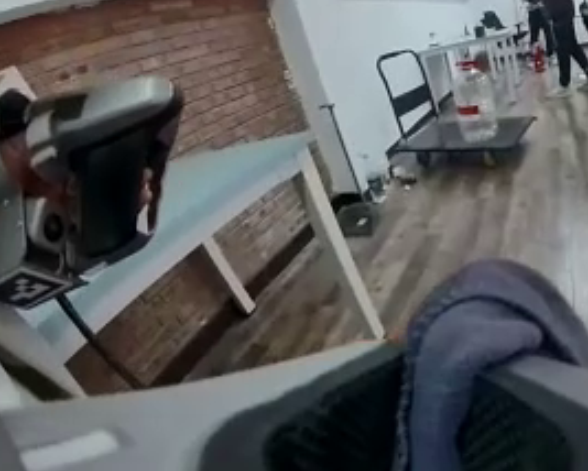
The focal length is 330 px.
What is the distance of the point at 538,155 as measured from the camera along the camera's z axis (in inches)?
64.96

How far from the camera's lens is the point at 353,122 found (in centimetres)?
197.8

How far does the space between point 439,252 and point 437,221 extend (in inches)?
10.76

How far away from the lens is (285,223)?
189.6 cm

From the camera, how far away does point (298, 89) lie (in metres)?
1.926

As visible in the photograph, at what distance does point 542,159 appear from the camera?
158.6 cm

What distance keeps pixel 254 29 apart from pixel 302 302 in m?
1.425

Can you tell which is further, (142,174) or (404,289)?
(404,289)

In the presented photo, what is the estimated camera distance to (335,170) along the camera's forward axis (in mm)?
2107

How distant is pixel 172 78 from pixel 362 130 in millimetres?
1155

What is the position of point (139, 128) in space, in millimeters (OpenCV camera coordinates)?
(-104, -65, 220)

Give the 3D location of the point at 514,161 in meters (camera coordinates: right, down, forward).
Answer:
(1.346, -0.443, 1.719)

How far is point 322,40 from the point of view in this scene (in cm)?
178.2

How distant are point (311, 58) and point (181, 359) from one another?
5.311ft

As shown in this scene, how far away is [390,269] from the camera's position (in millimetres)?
1453

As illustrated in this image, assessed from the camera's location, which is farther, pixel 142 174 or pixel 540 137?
pixel 540 137

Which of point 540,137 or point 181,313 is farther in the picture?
point 540,137

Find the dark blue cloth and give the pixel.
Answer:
[467, 357]
